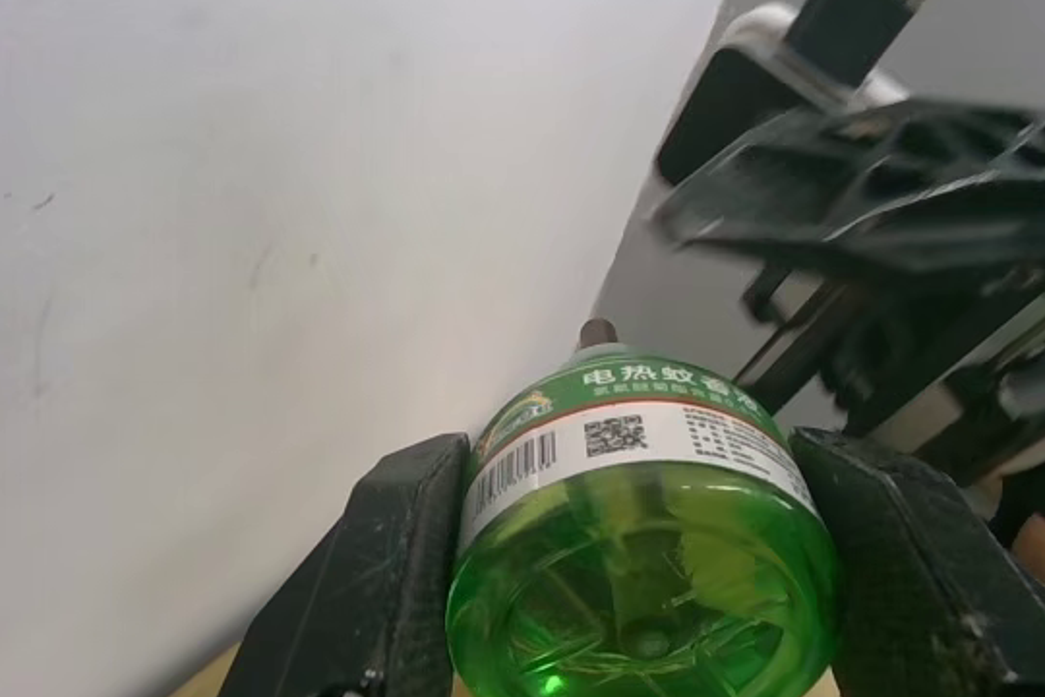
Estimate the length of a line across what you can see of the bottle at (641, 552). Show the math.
True size ~ 3.9 cm
Edge pixels: (462, 522), (836, 586)
Apparent size = sqrt((836 - 462)**2 + (586 - 522)**2) = 379 px
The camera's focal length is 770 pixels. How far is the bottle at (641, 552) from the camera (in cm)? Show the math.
Depth = focal length * true size / apparent size = 770 * 3.9 / 379 = 7.9 cm
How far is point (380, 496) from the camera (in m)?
0.077
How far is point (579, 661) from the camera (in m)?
0.082
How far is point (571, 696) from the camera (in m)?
0.084
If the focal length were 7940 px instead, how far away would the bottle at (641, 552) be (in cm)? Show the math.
Depth = focal length * true size / apparent size = 7940 * 3.9 / 379 = 81.7 cm
